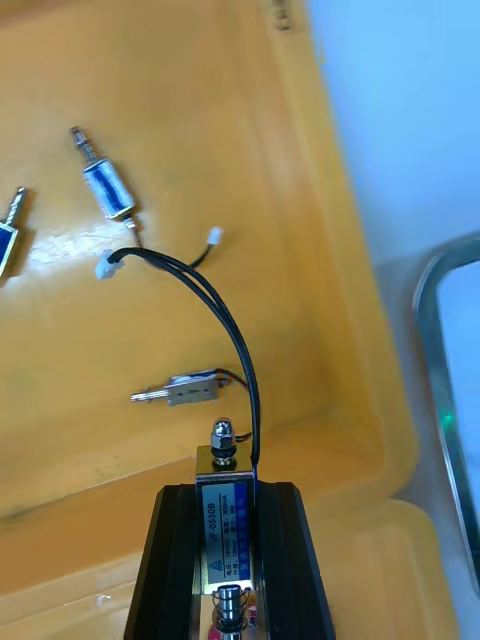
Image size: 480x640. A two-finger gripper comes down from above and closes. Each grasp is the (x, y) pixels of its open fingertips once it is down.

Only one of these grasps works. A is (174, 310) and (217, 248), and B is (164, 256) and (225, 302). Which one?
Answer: A

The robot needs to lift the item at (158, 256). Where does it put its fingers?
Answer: [[117, 310], [255, 239]]

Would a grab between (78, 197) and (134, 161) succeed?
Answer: Yes

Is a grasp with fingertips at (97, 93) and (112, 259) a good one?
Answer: No

